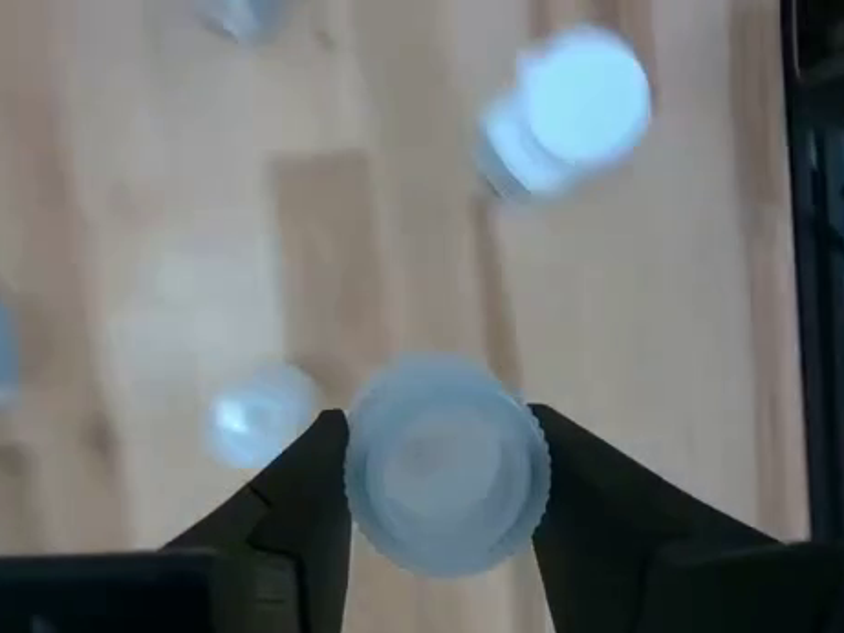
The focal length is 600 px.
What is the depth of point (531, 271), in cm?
27.1
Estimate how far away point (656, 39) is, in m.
0.259
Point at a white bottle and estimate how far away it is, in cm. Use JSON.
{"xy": [562, 127], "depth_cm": 18.5}
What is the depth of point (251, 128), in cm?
26.7
